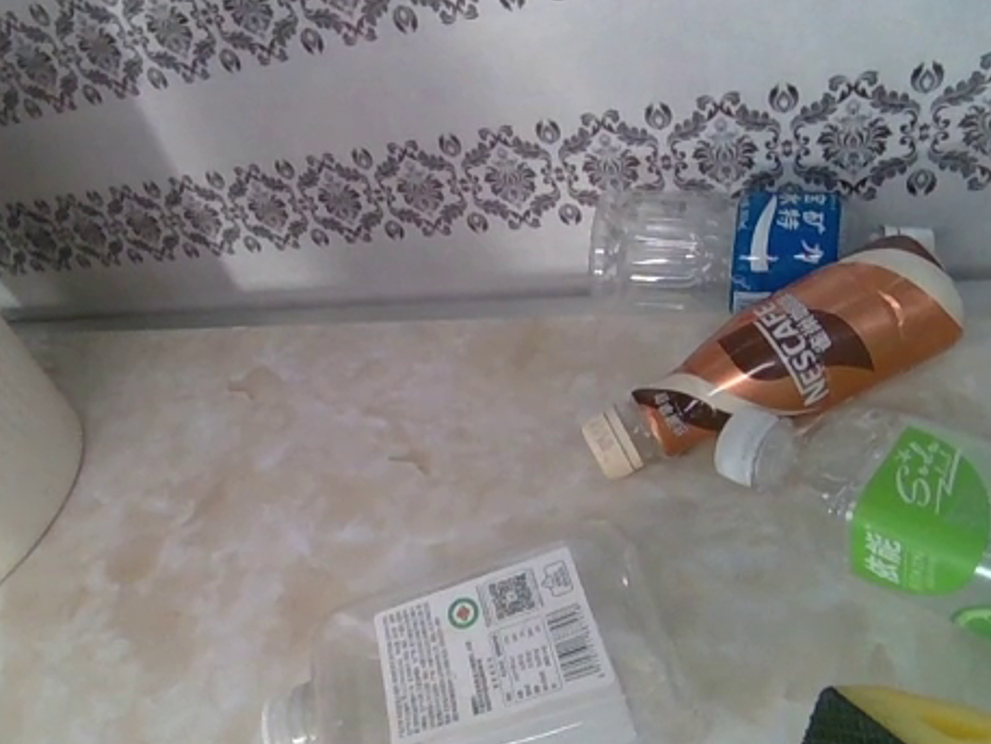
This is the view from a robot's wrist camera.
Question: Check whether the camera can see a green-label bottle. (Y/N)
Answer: Y

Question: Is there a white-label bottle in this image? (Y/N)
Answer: Y

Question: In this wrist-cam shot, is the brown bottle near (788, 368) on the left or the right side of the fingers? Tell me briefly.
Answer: Going by the photo, right.

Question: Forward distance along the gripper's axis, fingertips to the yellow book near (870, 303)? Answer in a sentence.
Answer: I can't see the yellow book here.

